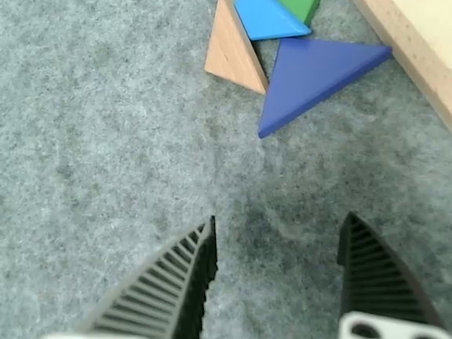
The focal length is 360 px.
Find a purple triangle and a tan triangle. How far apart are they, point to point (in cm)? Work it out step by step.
Purple triangle: pixel (312, 69), depth ≈ 14.0 cm
Tan triangle: pixel (232, 60), depth ≈ 14.5 cm
Gap in the image plane ≈ 3.2 cm
Depth gap = 14.5 - 14.0 = 0.5 cm
Straight-line distance = sqrt(gap in the image plane^2 + depth gap^2) = sqrt(3.2^2 + 0.5^2) = 3.2 cm
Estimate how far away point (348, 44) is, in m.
0.138
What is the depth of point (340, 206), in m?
0.129
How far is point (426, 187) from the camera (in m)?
0.123
